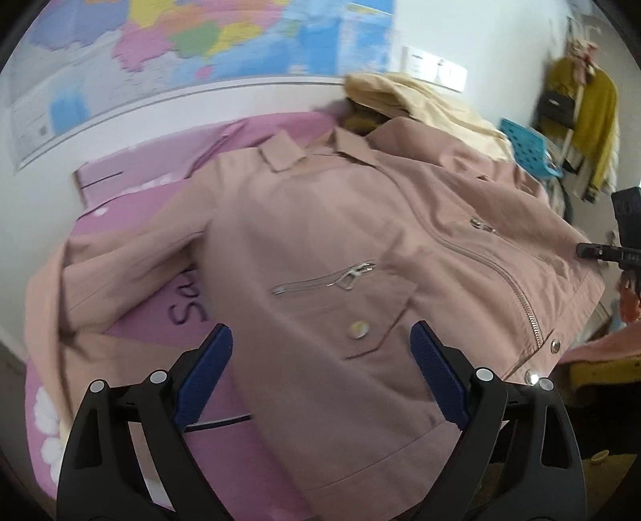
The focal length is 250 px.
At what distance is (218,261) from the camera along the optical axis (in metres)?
0.23

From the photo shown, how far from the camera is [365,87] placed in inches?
14.82

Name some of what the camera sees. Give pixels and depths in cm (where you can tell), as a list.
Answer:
- pink jacket (320, 249): 25.9 cm
- open zipper (497, 268)

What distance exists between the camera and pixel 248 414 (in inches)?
6.03

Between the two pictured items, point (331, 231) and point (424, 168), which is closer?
point (331, 231)

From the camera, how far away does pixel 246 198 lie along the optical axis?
0.957ft

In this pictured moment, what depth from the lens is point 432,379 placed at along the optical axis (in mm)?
80

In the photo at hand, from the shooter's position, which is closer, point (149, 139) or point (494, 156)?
point (149, 139)

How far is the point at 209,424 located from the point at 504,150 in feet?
2.49

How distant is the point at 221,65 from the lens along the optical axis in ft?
1.05

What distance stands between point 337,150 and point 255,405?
1.356ft

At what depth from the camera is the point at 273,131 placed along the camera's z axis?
1.460ft

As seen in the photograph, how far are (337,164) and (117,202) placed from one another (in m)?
0.41

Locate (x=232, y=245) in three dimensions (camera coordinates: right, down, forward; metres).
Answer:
(-0.090, -0.013, 0.241)

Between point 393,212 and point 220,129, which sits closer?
point 393,212

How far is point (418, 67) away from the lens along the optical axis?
0.45m

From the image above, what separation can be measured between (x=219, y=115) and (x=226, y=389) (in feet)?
1.52

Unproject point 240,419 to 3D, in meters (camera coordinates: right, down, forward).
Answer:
(-0.061, 0.121, 0.149)
